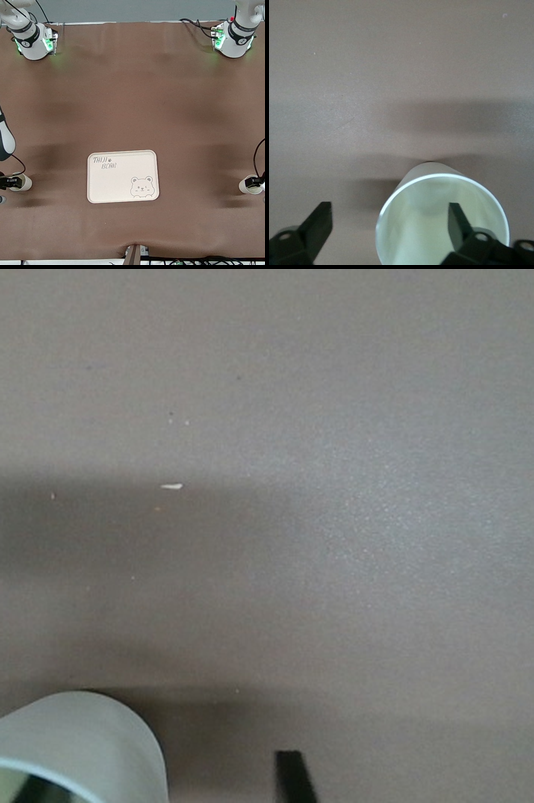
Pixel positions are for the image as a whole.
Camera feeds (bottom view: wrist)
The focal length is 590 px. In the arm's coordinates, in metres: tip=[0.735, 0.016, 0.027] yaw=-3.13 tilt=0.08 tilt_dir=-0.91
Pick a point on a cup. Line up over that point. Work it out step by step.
Cup: pixel (84, 759)
Where the gripper would land: (168, 776)
Error right in the picture ≈ -0.015 m
Error up in the picture ≈ 0.018 m
Picture right, in the arm's axes = (cos(yaw), sin(yaw)) = (cos(-3.13), sin(-3.13)) = (-1.000, -0.012)
Picture up, in the arm's axes = (-sin(yaw), cos(yaw)) = (0.012, -1.000)
Move = error right × picture right + error up × picture up = -0.015 × (-1.000, -0.012) + 0.018 × (0.012, -1.000) = (0.015, -0.018) m
New position = tip + move = (0.735, 0.016) + (0.015, -0.018) = (0.750, -0.002) m
Distance to move = √(0.015² + (-0.018)²) = 0.023 m
Lined up already (within 0.02 m)? 0.023 ≥ 0.02, so no
